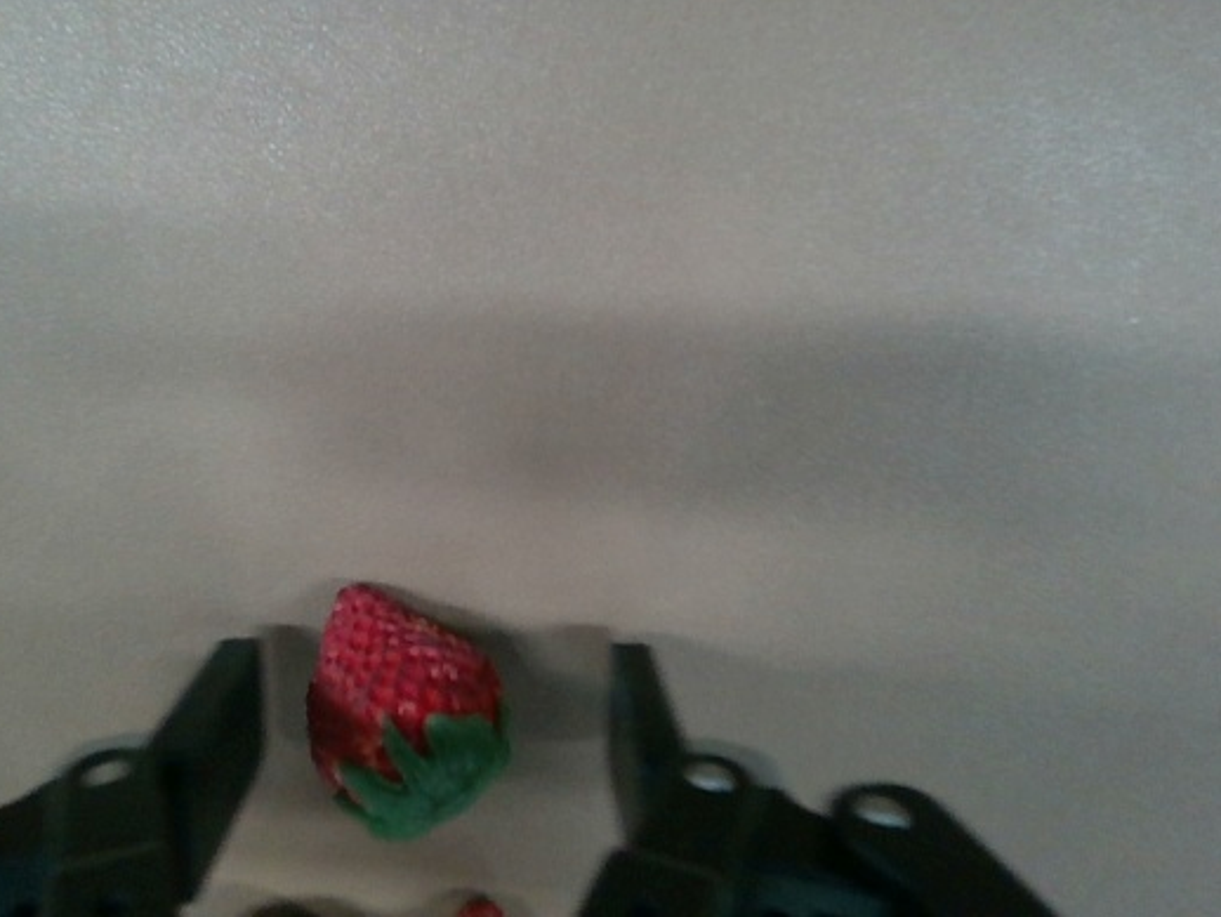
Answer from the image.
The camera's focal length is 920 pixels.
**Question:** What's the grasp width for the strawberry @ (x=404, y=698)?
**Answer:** 0.031 m

